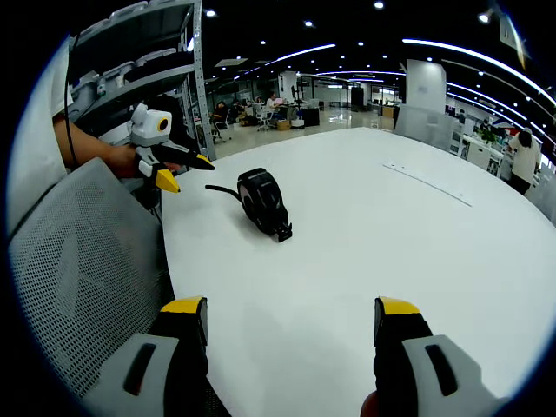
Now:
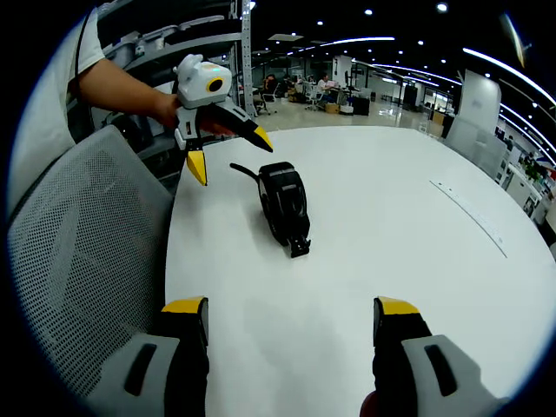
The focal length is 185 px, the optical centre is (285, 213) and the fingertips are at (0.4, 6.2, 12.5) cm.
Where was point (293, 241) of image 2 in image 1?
[278, 229]
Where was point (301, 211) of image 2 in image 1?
[278, 203]
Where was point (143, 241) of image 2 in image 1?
[142, 260]
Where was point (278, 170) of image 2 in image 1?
[254, 174]
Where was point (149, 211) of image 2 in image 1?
[142, 234]
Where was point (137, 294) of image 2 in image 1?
[145, 309]
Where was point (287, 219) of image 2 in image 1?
[269, 210]
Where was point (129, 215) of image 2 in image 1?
[125, 239]
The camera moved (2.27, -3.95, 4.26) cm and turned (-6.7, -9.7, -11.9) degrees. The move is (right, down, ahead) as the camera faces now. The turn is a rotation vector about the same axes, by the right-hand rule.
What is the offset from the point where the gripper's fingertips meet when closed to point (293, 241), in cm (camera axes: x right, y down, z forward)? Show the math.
Same point in image 1: (278, 229)
Lens distortion: small
Without the rotation = (278, 229) rotated by (6.7, 9.7, 11.9) degrees = (308, 209)
Parallax in y = 209 - 241 = -32 px
Pixels from centre = 209 - 213 = -4 px
Depth = (focal length * move down - pixels from centre * move ahead) / parallax = (185 * (-3.95) - (-4) * 4.26) / (-32) = (-730.75 - (-17.04)) / (-32) = -713.71 / (-32) = 22.3 cm
Right of the camera = (x - centre x) * depth / focal length = (293 - 285) * 22.3 / 185 = 1.0 cm
Down from the camera = (y - centre y) * depth / focal length = (241 - 213) * 22.3 / 185 = 3.4 cm
From the fingertips = (right, down, depth) - fingertips = (1.0, 3.4, 22.3) - (0.4, 6.2, 12.5) = (0.6, -2.8, 9.8) cm
Between the fingers? no
